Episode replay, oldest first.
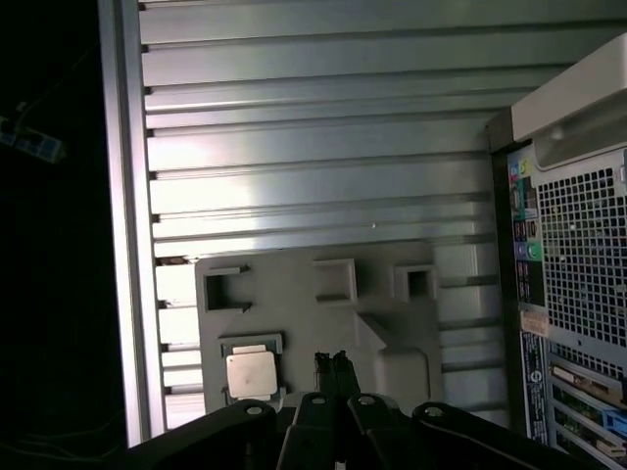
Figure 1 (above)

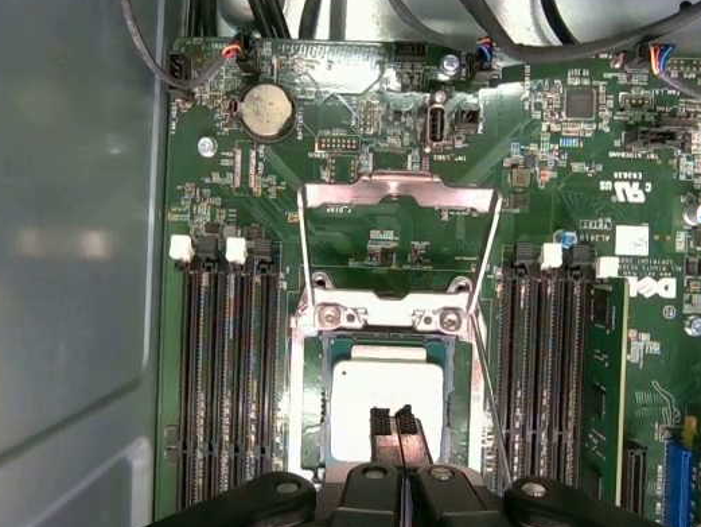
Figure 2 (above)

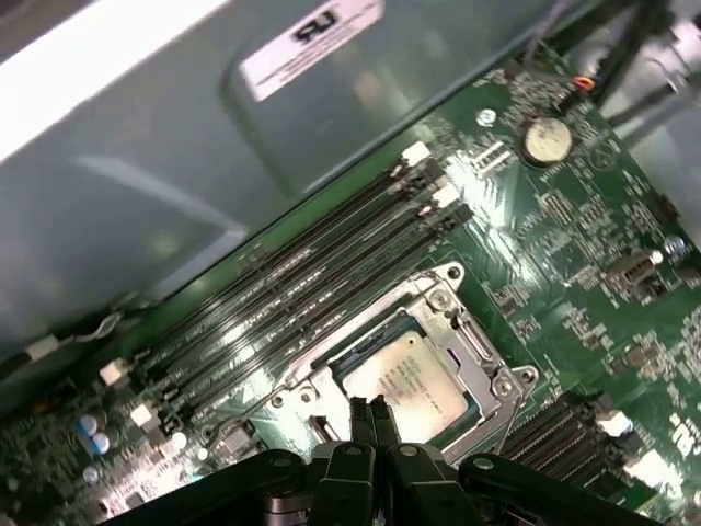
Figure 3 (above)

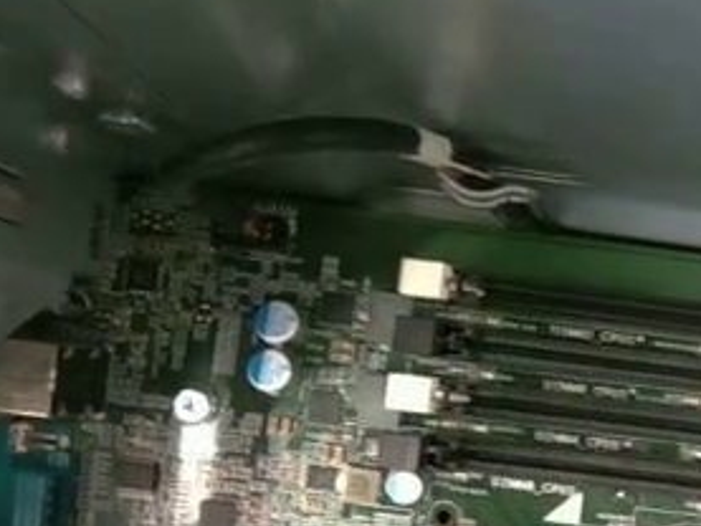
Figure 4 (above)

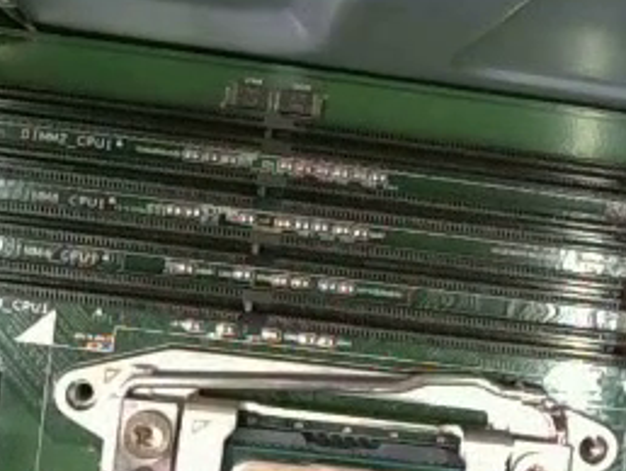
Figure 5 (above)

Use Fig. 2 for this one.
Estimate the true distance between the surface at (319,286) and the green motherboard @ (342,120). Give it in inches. About 2.6 in.
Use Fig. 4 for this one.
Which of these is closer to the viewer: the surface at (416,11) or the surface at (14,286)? The surface at (416,11).
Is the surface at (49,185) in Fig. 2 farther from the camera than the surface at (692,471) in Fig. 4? No.
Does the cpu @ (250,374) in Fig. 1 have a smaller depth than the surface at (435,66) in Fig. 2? No.
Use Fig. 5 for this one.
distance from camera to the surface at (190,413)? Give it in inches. About 6.6 in.
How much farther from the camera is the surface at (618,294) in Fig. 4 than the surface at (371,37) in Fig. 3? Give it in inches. 3.8 in.
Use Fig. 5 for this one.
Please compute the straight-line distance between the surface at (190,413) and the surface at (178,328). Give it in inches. About 0.6 in.
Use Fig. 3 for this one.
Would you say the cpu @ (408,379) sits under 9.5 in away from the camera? Yes.
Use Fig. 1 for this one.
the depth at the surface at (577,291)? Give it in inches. About 10.6 in.
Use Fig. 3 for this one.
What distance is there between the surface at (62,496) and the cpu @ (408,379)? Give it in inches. About 6.3 in.
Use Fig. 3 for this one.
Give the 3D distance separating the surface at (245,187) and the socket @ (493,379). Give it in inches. About 5.1 in.
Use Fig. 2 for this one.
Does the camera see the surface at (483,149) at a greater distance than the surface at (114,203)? Yes.
